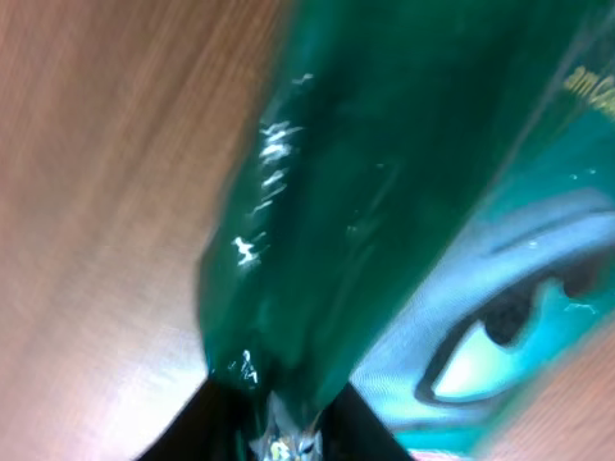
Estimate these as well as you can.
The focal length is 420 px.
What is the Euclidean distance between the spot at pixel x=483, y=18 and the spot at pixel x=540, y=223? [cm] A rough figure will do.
Somewhere around 9 cm.
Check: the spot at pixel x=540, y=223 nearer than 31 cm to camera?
Yes.
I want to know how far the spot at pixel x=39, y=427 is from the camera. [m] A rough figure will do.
That's 0.26 m.
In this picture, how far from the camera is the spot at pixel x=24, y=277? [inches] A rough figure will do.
Looks like 9 in.
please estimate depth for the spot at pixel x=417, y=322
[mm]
192 mm from the camera.
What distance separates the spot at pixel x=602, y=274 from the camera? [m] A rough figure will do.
0.17 m from the camera.
